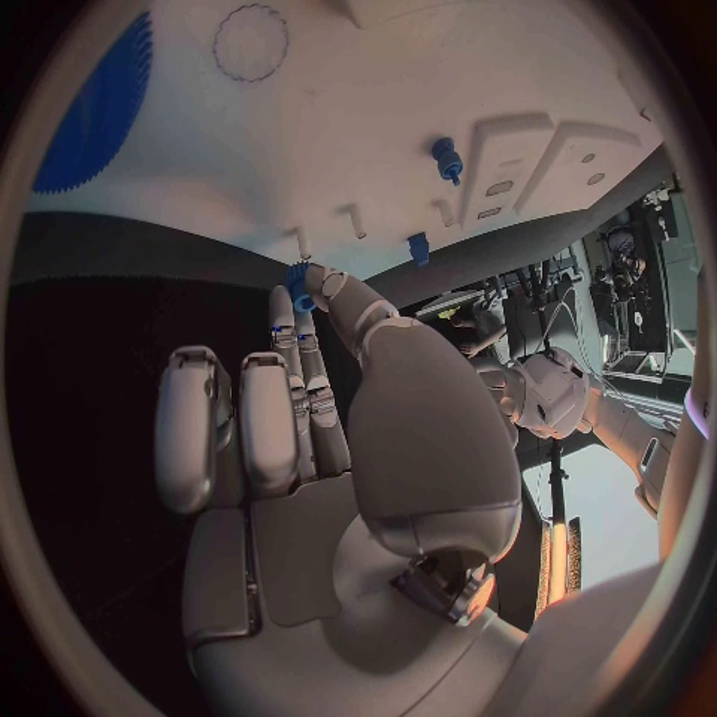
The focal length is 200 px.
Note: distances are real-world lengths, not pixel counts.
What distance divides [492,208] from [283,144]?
0.17 m

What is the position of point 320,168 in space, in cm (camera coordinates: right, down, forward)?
(-1.8, -8.0, 8.7)

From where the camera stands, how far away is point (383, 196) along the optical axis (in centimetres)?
12.2

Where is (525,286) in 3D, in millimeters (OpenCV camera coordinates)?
(649, -221, 579)

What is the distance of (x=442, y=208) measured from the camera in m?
0.14

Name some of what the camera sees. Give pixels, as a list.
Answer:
- blue toothed disc [96, 105]

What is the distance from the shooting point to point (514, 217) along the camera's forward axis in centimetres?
16.7

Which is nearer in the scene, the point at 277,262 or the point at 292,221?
the point at 292,221

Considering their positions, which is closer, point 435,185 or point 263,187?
point 263,187

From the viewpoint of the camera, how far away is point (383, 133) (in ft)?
0.24

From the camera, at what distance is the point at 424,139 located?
0.259ft

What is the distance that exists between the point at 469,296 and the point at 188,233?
5.675 feet

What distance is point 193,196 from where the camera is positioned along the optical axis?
2.67 inches

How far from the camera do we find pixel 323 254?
0.18 meters

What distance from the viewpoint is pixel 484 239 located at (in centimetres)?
23.2

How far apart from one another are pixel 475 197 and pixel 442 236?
0.266 feet

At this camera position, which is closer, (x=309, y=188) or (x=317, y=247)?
(x=309, y=188)

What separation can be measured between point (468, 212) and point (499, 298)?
1.26 meters
